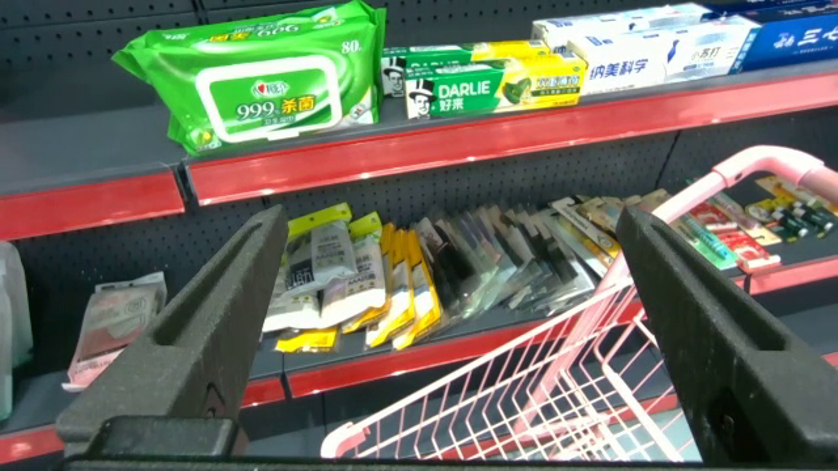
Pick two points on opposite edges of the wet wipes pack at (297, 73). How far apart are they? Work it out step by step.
Real size ≈ 18.7 cm
Edges: (160, 94), (380, 61)
Apparent size = sqrt((380 - 160)^2 + (94 - 61)^2) = 222 px
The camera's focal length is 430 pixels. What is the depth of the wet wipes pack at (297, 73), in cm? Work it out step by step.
Depth = focal length * real size / apparent size = 430 * 18.7 / 222 = 36.2 cm
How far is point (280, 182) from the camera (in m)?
0.411
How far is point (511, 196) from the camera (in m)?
0.918
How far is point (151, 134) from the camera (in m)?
0.443
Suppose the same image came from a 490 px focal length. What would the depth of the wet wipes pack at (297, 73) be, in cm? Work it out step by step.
Depth = focal length * real size / apparent size = 490 * 18.7 / 222 = 41.3 cm
